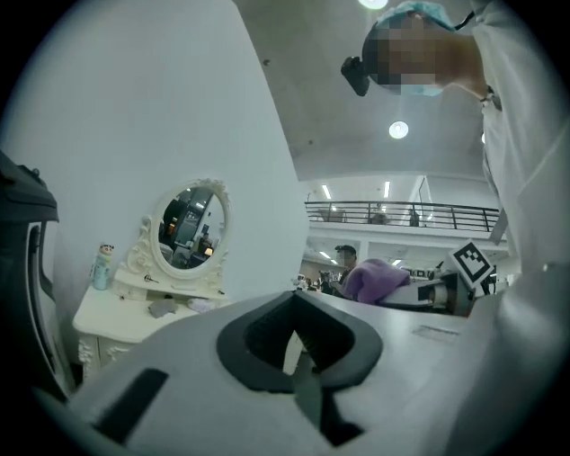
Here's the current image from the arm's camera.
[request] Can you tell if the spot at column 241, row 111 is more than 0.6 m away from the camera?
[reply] yes
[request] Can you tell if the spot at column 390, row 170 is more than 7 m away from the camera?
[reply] no
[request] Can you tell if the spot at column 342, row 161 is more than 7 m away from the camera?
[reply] no
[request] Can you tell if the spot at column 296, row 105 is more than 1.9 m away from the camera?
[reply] yes
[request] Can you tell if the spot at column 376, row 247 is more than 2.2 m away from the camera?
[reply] yes
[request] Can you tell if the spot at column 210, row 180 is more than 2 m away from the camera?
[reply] no
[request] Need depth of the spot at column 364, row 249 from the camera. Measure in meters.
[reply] 3.43
